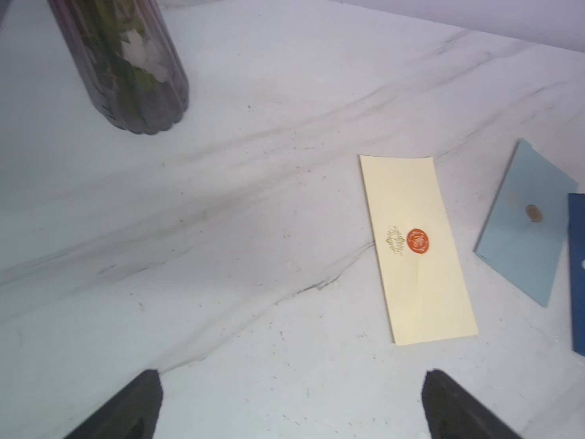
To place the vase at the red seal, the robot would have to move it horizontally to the right in the image.
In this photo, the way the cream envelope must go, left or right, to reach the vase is left.
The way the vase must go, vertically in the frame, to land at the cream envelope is down.
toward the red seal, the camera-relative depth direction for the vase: farther
